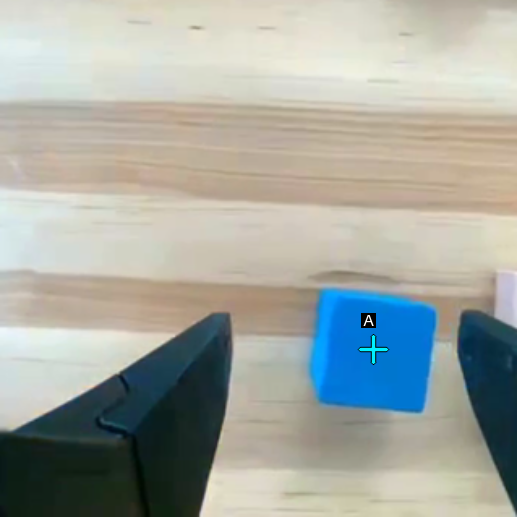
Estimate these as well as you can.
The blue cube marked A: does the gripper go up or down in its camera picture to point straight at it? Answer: down
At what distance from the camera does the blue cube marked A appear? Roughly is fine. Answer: around 0.13 m
